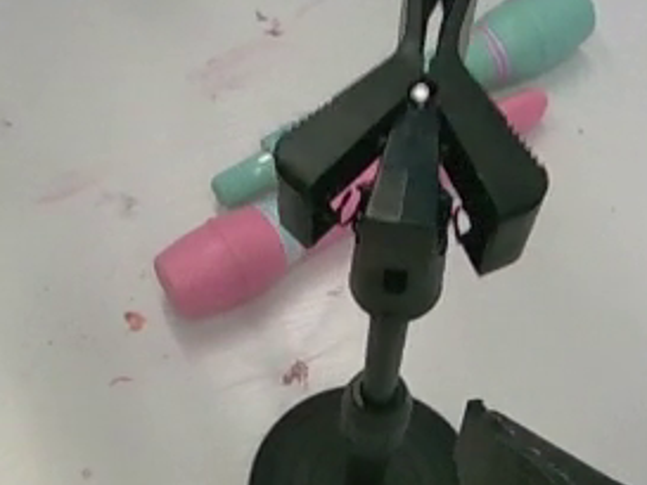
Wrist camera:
Estimate the distance between the camera and pixel (543, 391). I need it in cm. Leave out the unit.
47.3
Give me the depth of the teal microphone at (508, 36). I need it in cm. Leave out the unit.
53.6
From where this photo was taken, how far away is pixel (551, 199) (cm)? Leave out the unit.
52.7
nearer the camera? the clip stand at (394, 313) or pixel (337, 34)
clip stand at (394, 313)
How far does the camera sit from pixel (174, 214) (cm)? Leave out the unit.
52.6
What's the 3D distance pixel (337, 34) to the teal microphone at (508, 36) (cm)? Leave out the unit.
10.8
camera to pixel (593, 209) longer than camera to pixel (250, 476)?
yes
